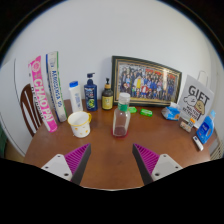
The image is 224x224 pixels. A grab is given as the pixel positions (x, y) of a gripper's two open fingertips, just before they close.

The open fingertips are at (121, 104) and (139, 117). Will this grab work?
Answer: No

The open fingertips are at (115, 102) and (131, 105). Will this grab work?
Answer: Yes

